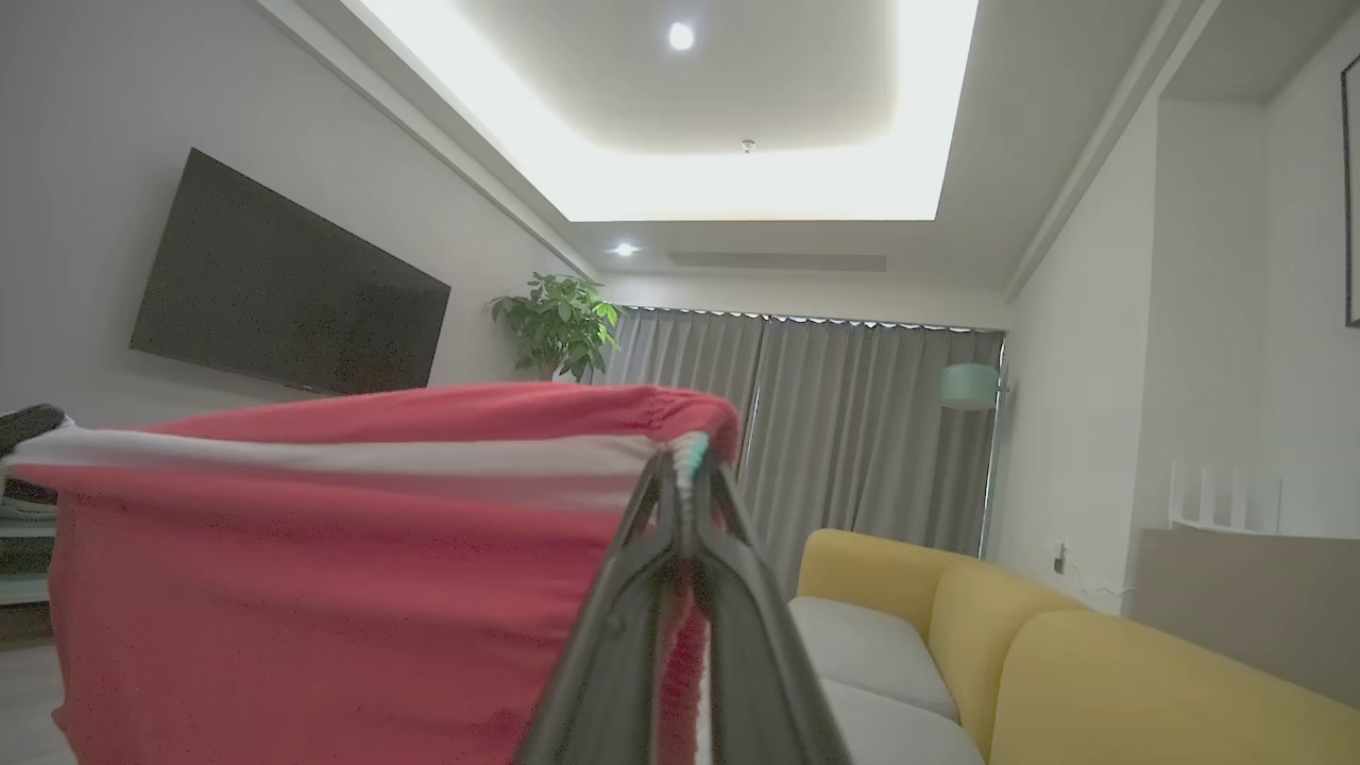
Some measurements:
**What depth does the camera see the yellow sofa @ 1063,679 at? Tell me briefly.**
Around 0.9 meters.

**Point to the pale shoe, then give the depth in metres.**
No pale shoe in view, so I can't say.

